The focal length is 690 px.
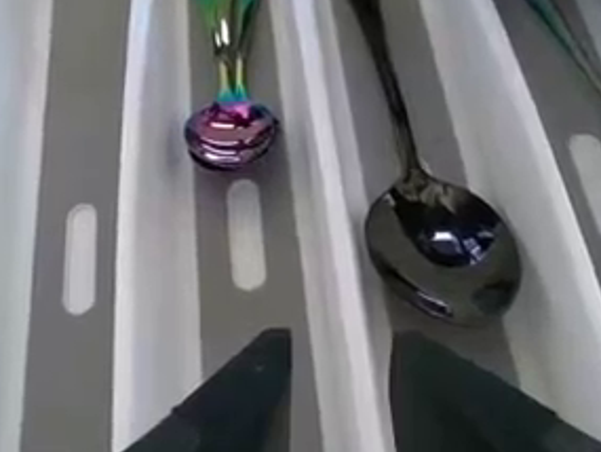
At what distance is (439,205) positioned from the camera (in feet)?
0.704

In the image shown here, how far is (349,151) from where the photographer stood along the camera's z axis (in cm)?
24.5

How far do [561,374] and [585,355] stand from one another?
0.040ft

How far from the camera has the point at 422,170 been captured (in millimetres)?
228

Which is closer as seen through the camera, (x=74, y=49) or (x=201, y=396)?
(x=201, y=396)

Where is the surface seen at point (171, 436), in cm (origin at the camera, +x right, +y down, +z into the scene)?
(-1.3, 2.2, 6.9)

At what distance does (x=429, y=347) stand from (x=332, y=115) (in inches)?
6.53

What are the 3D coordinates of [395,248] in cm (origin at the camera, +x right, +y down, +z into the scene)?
(2.9, 0.7, 21.2)

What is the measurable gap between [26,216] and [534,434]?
213 mm

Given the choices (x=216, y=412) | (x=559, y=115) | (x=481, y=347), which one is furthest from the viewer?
(x=559, y=115)

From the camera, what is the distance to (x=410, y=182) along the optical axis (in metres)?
0.223

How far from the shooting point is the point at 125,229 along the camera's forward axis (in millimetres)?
221

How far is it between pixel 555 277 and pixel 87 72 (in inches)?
7.65

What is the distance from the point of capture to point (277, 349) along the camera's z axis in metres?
0.097

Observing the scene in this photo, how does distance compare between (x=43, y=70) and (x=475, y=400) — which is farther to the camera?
(x=43, y=70)

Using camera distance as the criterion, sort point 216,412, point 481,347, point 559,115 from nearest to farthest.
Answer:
point 216,412
point 481,347
point 559,115

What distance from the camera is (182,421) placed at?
0.238ft

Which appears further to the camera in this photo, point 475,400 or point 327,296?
point 327,296

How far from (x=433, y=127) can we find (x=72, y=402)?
0.157 m

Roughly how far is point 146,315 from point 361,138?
0.098 meters

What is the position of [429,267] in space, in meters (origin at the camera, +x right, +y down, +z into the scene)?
(0.038, 0.012, 0.206)

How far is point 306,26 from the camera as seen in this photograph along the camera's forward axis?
264 mm

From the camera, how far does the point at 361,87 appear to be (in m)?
0.261
